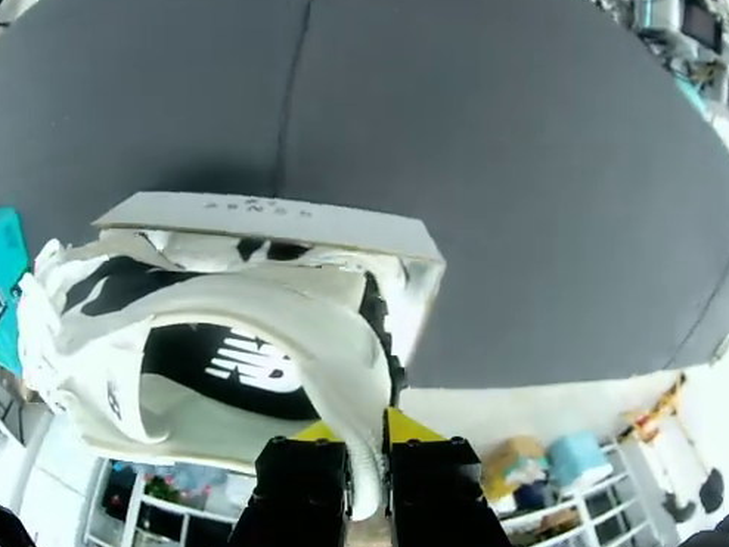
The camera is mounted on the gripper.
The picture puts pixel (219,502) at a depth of 1997 millimeters.
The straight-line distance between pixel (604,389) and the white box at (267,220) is 3041 millimeters.
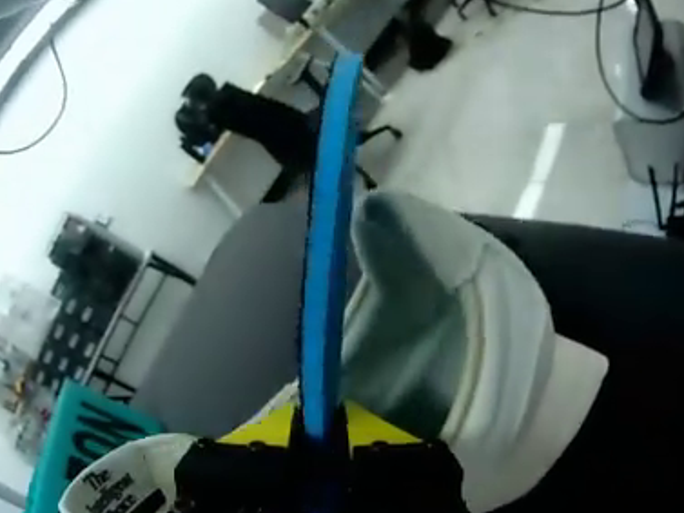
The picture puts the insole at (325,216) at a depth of 90 millimeters.
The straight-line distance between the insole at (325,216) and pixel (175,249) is 3014 millimeters.
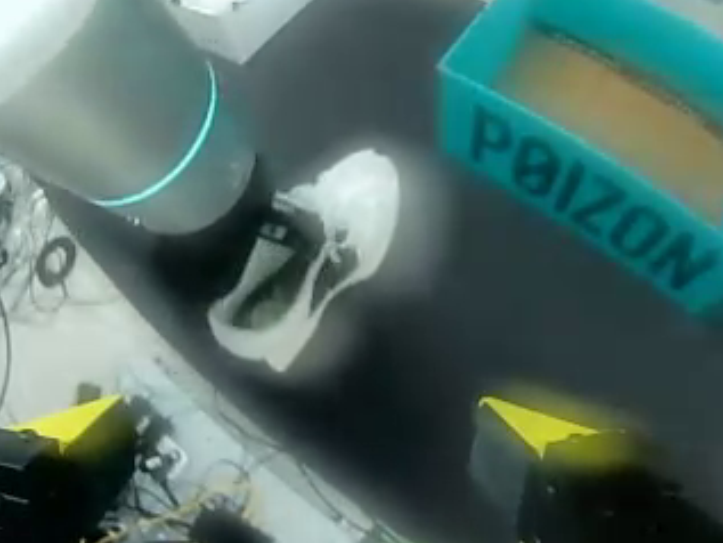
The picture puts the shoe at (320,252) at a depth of 478 millimeters.
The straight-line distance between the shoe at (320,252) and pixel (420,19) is 461 millimeters.
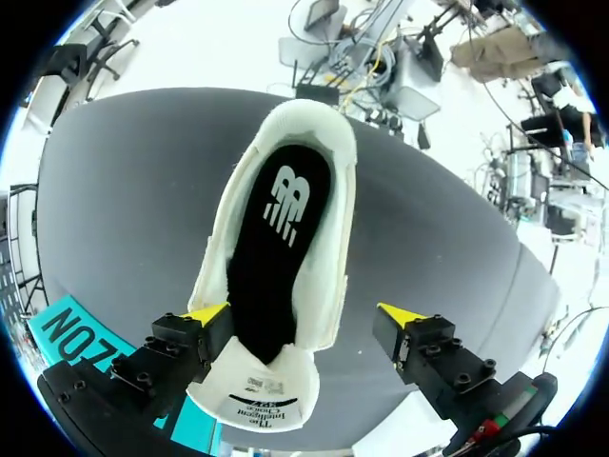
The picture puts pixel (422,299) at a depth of 230 millimeters.
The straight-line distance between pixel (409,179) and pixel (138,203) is 322 millimeters.
